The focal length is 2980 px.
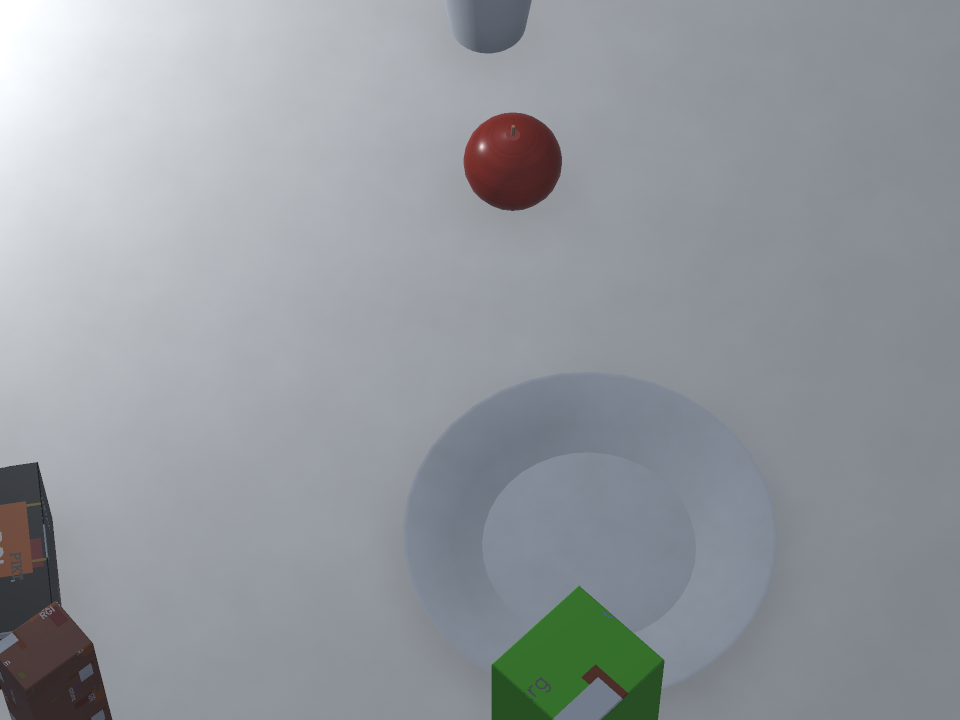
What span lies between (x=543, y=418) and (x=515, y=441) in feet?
0.085

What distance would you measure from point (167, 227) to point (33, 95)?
0.160 metres

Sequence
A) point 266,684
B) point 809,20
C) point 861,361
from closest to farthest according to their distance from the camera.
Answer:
point 266,684
point 861,361
point 809,20

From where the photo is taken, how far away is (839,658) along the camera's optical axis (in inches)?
77.72

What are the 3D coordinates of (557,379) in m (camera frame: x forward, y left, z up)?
(2.062, -0.054, -0.014)

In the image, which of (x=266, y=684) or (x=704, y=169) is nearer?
(x=266, y=684)

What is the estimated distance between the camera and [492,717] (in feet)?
5.862

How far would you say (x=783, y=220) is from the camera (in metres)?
2.160

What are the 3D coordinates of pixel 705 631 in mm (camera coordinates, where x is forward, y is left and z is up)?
(1968, -149, -179)

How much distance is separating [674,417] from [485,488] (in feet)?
0.459

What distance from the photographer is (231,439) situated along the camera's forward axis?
81.28 inches

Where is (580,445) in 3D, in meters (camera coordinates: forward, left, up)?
(2.055, -0.069, -0.059)

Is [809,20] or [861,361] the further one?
[809,20]

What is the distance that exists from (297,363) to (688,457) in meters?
0.284

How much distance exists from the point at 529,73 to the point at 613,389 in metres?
0.296

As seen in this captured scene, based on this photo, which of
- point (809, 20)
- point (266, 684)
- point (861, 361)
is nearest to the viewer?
point (266, 684)

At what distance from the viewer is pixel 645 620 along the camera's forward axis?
1.985m

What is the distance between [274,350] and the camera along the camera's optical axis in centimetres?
210.3

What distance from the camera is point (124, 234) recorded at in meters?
2.156

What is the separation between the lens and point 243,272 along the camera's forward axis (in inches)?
84.17

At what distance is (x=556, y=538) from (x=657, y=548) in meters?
0.069

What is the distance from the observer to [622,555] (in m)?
2.011
